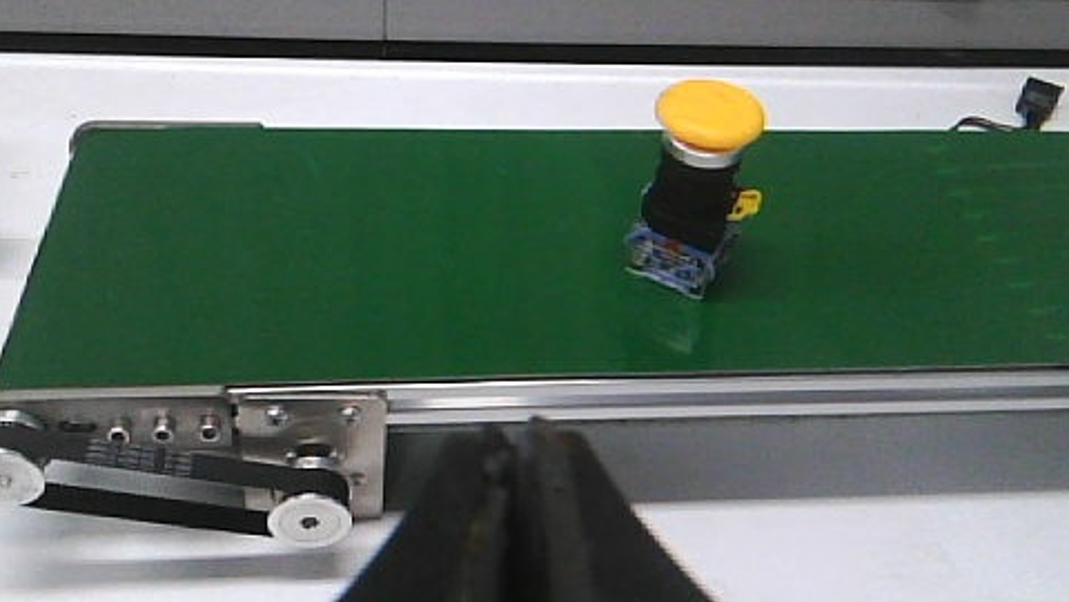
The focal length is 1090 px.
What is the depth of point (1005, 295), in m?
0.421
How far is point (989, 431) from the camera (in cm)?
46.4
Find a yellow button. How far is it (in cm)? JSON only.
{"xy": [711, 114], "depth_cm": 38.3}
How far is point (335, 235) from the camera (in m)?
0.422
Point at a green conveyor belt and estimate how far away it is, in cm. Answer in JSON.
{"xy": [210, 257], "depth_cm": 40.7}
